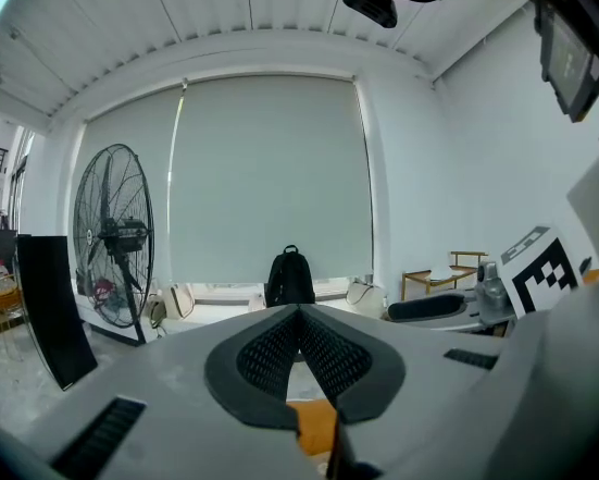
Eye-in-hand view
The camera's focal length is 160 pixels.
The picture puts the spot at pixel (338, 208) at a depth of 47.7 inches.
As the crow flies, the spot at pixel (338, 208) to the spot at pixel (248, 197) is 26.5 inches.
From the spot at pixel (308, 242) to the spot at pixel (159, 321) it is 48.5 inches.
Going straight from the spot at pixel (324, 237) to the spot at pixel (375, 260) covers 18.7 inches.
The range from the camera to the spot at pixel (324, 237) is 47.7 inches.
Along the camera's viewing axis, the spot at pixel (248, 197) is 43.9 inches out.
